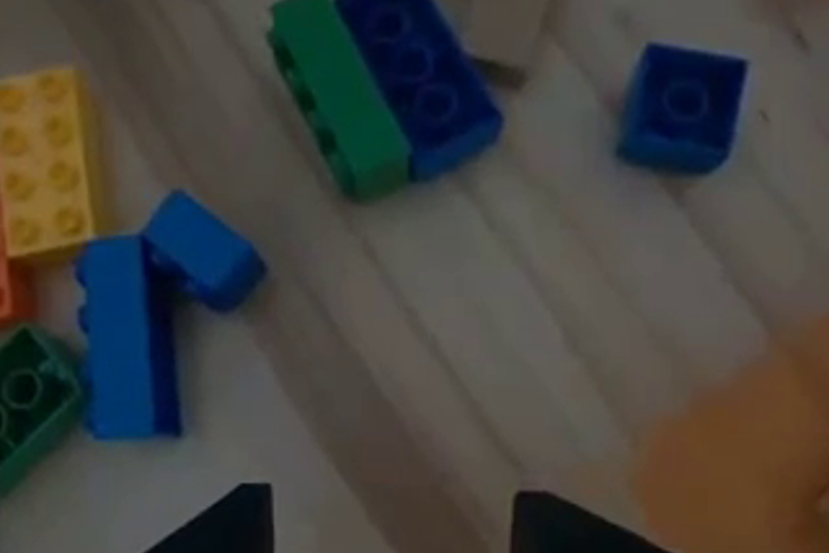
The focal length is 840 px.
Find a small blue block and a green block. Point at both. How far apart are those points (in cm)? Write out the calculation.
Small blue block: at (685, 96), depth ≈ 26.4 cm
Green block: at (318, 55), depth ≈ 26.6 cm
Difference across the image ≈ 11.7 cm
Depth difference = 26.6 - 26.4 = 0.2 cm
Total distance = sqrt(difference across the image^2 + depth difference^2) = sqrt(11.7^2 + 0.2^2) = 11.7 cm
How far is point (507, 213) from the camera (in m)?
0.29
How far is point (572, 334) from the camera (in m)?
0.28
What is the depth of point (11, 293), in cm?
28.2
